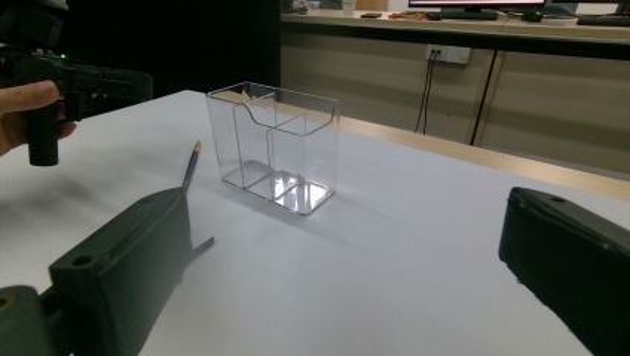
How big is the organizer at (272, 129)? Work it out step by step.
Actual size ≈ 12.0 cm
Edge pixels: (269, 201), (273, 88)
Apparent size = √((273 − 269)² + (201 − 88)²) = 113 px
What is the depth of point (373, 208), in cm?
32.5
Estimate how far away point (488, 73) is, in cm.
132.6
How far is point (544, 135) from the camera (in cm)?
132.7
